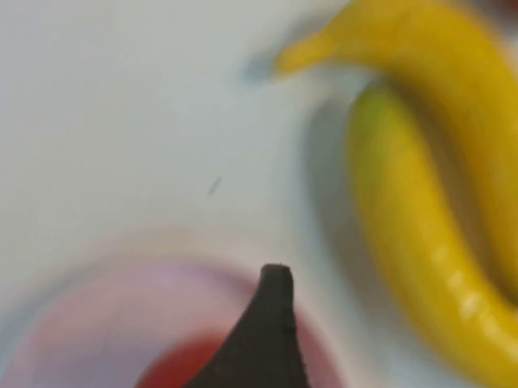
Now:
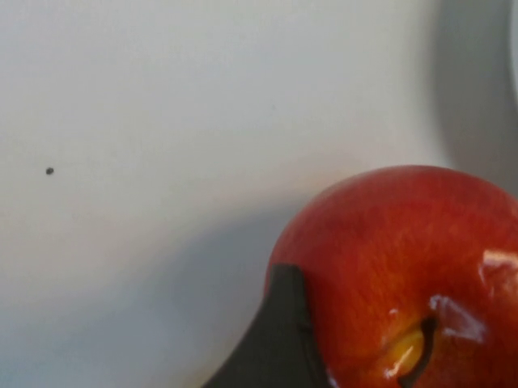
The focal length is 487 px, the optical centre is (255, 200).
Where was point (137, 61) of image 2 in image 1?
out of view
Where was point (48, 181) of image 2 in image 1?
out of view
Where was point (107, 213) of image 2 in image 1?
out of view
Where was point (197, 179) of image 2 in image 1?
out of view
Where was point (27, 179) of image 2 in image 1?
out of view
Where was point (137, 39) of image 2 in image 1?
out of view
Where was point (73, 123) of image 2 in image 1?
out of view
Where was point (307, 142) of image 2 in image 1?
out of view
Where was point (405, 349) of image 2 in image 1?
out of view
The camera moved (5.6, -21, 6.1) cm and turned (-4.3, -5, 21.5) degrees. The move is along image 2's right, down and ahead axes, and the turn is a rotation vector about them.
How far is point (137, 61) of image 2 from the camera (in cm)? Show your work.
In image 1: out of view, so can't triangulate
Estimated depth: about 19.1 cm
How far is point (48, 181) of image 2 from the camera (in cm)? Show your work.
In image 1: out of view, so can't triangulate
Estimated depth: about 19.9 cm
